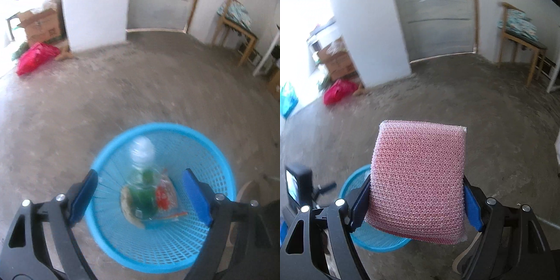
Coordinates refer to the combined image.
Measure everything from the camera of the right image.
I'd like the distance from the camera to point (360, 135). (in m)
0.704 meters
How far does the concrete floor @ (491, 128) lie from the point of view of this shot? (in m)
0.596 meters
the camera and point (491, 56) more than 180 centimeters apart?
no
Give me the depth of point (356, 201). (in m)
0.077 meters
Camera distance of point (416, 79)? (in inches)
36.1 inches
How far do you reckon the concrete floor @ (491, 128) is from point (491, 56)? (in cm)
95.3 centimeters
